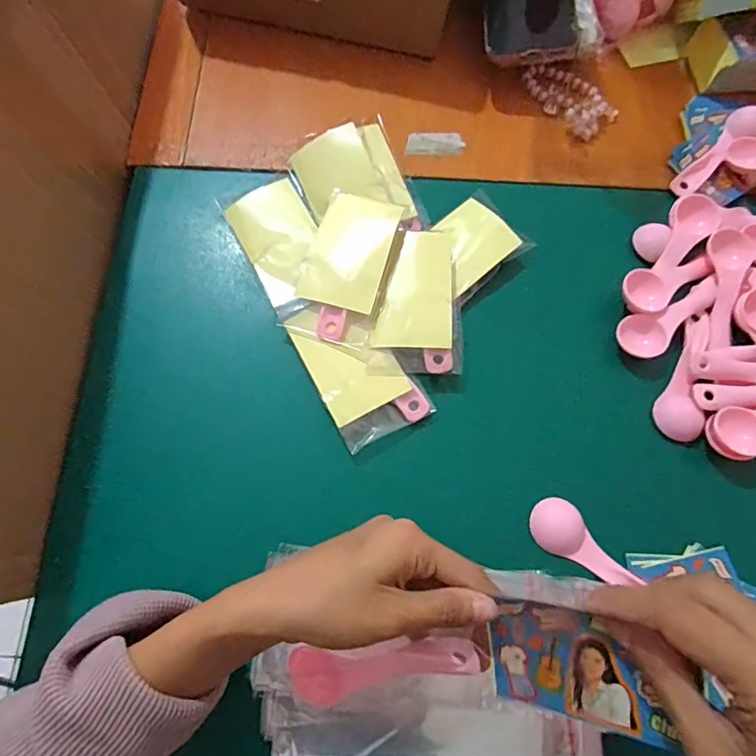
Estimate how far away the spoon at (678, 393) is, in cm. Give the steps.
Opposite edges: (687, 319), (683, 443)
Actual size across the view ~ 9.4 cm
Apparent size = sqrt((687 - 683)**2 + (443 - 319)**2) = 124 px
Focal length ~ 480 px
Distance from the camera = focal length * actual size / apparent size = 480 * 9.4 / 124 = 36.4 cm
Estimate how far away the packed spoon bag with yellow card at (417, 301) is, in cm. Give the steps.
Opposite edges: (436, 231), (430, 373)
Actual size across the view ~ 10.6 cm
Apparent size = sqrt((436 - 430)**2 + (373 - 231)**2) = 142 px
Distance from the camera = focal length * actual size / apparent size = 480 * 10.6 / 142 = 35.8 cm
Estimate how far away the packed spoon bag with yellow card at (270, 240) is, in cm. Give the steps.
Opposite edges: (248, 192), (307, 306)
Actual size across the view ~ 10.2 cm
Apparent size = sqrt((307 - 248)**2 + (306 - 192)**2) = 128 px
Distance from the camera = focal length * actual size / apparent size = 480 * 10.2 / 128 = 38.2 cm
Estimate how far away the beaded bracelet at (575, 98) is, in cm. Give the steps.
Opposite edges: (527, 66), (602, 128)
Actual size across the view ~ 9.1 cm
Apparent size = sqrt((602 - 527)**2 + (128 - 66)**2) = 97 px
Distance from the camera = focal length * actual size / apparent size = 480 * 9.1 / 97 = 45.0 cm
